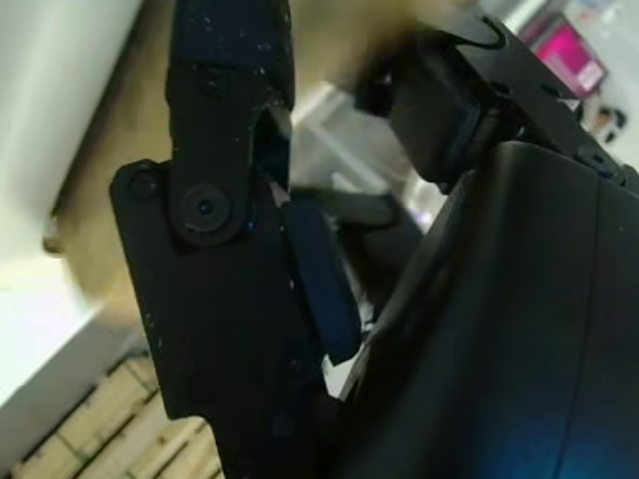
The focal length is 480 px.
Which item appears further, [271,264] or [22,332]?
[22,332]

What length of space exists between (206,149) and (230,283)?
0.022 meters

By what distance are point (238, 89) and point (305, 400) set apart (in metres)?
0.052

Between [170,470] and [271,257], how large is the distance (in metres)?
3.444

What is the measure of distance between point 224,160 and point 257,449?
0.147 feet

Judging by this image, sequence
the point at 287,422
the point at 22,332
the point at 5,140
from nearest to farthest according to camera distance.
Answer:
the point at 287,422
the point at 5,140
the point at 22,332

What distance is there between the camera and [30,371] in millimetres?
578

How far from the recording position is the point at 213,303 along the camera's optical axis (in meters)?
0.074

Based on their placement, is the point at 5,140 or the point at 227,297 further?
the point at 5,140

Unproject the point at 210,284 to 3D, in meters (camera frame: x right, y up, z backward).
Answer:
(-0.017, -0.007, -0.075)

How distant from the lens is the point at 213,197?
7.7 cm

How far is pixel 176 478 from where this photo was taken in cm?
301.6

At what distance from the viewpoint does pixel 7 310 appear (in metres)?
0.459

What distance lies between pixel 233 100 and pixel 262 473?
0.059 m

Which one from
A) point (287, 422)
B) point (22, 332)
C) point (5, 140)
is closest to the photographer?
point (287, 422)

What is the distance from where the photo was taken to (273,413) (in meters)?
0.071

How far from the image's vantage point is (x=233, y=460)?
69 mm

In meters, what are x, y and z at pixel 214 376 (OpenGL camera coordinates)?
(-0.016, -0.021, -0.072)

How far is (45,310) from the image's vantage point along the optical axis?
1.670 ft

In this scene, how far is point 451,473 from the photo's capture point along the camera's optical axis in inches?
2.10

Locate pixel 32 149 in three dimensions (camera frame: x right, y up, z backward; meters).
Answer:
(-0.069, 0.022, -0.121)

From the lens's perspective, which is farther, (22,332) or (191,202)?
(22,332)

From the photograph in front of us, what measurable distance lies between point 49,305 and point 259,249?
51.7 cm
